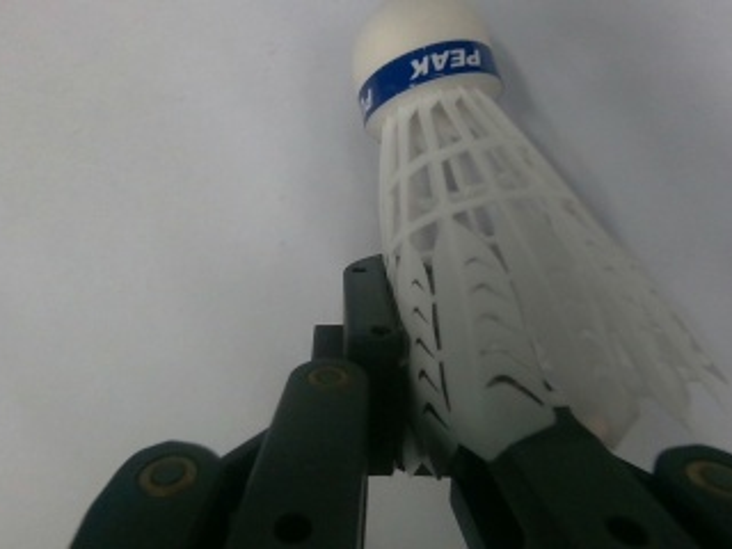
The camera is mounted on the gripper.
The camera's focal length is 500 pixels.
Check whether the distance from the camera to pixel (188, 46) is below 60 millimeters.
no
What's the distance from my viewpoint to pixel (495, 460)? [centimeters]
6.4 centimeters
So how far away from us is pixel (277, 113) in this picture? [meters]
0.112 meters
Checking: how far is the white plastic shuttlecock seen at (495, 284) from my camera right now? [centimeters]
6.5 centimeters
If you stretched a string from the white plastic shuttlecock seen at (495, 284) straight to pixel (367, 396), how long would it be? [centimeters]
2.2 centimeters
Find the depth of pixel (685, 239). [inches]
4.4 inches
